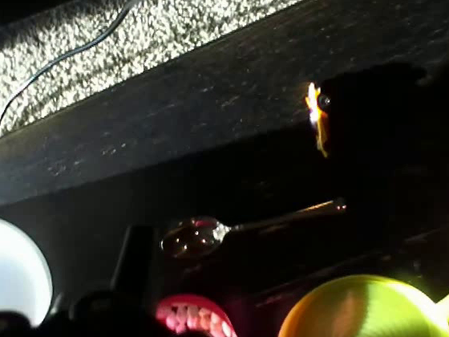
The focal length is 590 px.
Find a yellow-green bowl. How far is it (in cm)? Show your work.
Location: (365, 325)
Edges: (280, 330), (445, 318)
Span in the image = sqrt((445 - 280)^2 + (330 - 318)^2) = 165 px
True span ≈ 17.9 cm
Depth = focal length * true span / span in the image = 590 * 17.9 / 165 = 64.0 cm
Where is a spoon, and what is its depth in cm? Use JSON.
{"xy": [193, 239], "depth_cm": 64.7}
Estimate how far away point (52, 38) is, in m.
1.04
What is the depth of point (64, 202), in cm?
65.0
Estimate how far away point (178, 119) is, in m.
0.61
